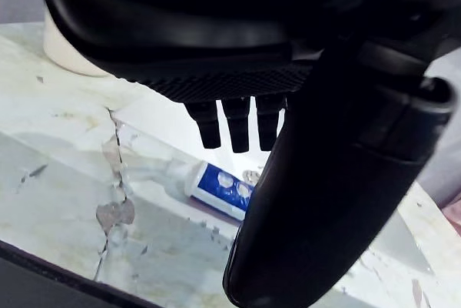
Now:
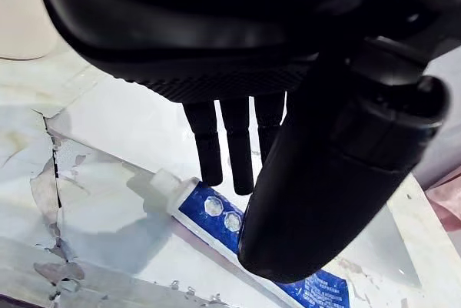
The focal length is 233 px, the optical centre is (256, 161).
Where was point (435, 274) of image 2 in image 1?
[451, 270]
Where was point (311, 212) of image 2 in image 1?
on the gripper
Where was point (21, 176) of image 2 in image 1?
[95, 141]
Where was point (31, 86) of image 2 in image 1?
[100, 92]
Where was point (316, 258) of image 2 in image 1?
on the gripper
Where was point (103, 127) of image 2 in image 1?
[148, 121]
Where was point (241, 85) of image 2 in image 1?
on the gripper
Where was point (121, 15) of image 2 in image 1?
on the gripper
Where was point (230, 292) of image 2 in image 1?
hidden
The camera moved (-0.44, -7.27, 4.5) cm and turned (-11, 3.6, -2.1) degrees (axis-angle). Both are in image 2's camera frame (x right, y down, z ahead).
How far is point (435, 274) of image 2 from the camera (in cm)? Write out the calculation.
In image 1: (451, 270)
Lens distortion: small
Without the rotation = (451, 270) rotated by (11, -3.6, 2.1) degrees = (413, 222)
Shift in y = 222 - 274 = -52 px
Pixels from centre = 222 - 161 = 61 px
Depth = (focal length * move down - pixels from centre * move ahead) / shift = (233 * (-7.27) - 61 * 4.5) / (-52) = (-1693.91 - 274.5) / (-52) = -1968.41 / (-52) = 37.9 cm
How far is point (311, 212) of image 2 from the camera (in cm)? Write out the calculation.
In image 1: it moves with the camera, so can't triangulate
Estimated depth ~ 5.4 cm
